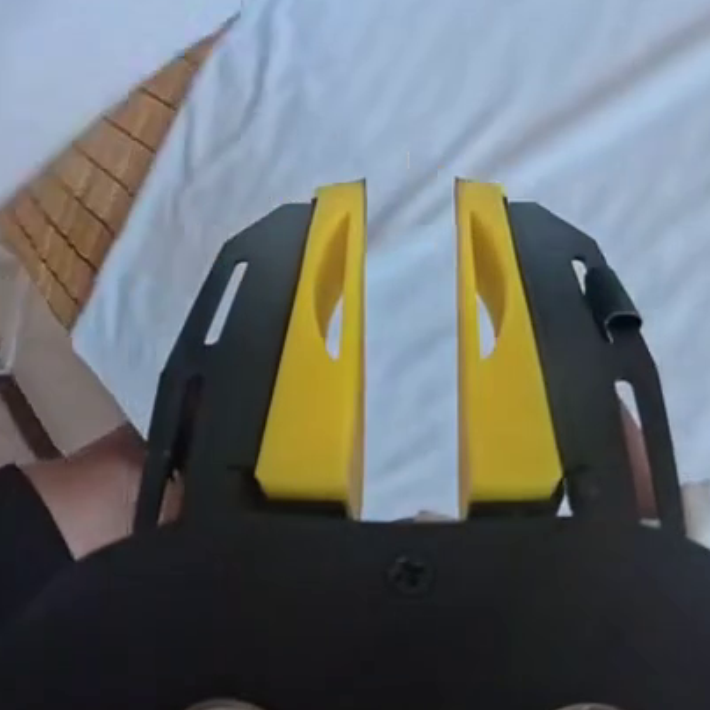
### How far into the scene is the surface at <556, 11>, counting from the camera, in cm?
About 18.5 centimeters.

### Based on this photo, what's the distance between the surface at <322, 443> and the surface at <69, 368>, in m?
About 1.538 meters.

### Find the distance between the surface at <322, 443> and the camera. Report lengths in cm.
About 7.1 centimeters.

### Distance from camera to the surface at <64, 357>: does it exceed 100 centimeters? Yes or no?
Yes.

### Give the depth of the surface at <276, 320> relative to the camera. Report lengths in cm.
About 8.5 centimeters.

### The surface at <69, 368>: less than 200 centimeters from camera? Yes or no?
Yes.

